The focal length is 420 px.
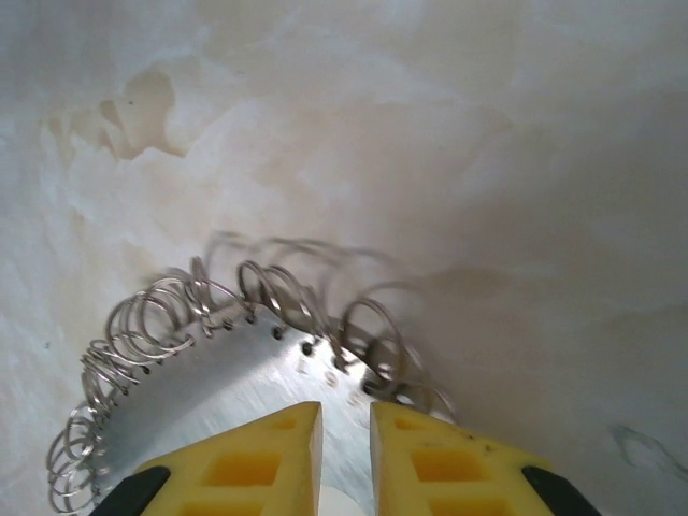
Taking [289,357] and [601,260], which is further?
[289,357]

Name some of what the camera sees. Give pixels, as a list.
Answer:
- keyring (215, 371)

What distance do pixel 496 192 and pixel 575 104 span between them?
2.1 centimetres

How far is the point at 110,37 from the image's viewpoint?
138mm

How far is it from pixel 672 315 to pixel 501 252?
3.1 centimetres

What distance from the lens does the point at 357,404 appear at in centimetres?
10.9

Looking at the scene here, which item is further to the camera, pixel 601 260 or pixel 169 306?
pixel 169 306

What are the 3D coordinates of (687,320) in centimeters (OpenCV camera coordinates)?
(6.0, 1.0, 7.3)

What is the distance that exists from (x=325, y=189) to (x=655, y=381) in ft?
0.260

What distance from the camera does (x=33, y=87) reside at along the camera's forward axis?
0.547 feet

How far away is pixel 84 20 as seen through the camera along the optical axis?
0.144m

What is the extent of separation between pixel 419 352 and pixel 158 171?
0.100 metres

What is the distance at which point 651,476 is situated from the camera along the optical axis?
79mm

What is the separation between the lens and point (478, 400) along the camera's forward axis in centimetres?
9.5

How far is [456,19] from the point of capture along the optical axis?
0.084 meters

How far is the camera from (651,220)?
0.073 m

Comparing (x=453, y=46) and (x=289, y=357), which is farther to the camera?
(x=289, y=357)

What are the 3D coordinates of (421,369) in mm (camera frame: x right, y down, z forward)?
(18, 25, 100)
